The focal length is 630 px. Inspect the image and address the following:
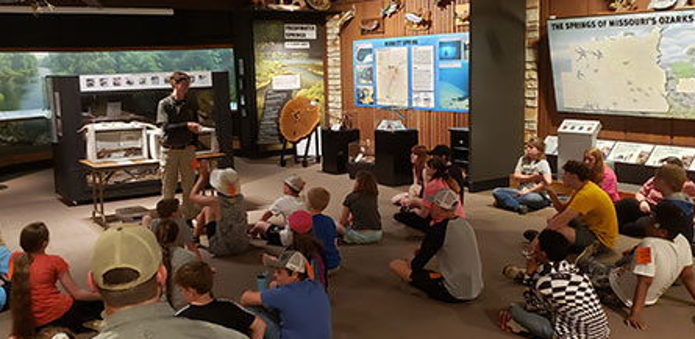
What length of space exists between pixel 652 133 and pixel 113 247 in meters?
7.49

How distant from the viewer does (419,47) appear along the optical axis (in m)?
10.5

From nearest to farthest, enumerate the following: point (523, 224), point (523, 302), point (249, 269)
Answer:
point (523, 302)
point (249, 269)
point (523, 224)

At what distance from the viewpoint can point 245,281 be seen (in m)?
5.35

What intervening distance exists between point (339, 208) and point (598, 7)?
13.8 feet

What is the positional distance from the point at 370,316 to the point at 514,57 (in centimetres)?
551

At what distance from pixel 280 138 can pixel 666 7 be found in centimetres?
739

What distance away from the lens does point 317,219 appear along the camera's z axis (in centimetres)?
523

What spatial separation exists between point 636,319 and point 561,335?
0.74 m

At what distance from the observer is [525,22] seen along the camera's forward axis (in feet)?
29.2

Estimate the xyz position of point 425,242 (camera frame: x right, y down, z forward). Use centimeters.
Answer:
(58, 55, 472)

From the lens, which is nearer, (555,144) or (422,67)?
(555,144)

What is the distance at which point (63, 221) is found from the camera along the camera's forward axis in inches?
302

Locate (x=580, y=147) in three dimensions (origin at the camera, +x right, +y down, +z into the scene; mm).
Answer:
(2918, -277, 7873)

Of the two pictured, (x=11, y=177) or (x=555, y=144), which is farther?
(x=11, y=177)

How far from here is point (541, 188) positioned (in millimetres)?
7668

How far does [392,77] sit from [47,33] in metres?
6.43

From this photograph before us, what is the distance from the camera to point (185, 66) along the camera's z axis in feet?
42.9

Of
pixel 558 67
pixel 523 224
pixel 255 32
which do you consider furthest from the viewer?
pixel 255 32

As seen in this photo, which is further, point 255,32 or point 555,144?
point 255,32

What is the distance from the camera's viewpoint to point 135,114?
9270mm

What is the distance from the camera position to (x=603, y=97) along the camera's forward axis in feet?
26.1

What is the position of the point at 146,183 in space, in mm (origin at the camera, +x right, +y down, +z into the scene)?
(-2880, 199, 8947)
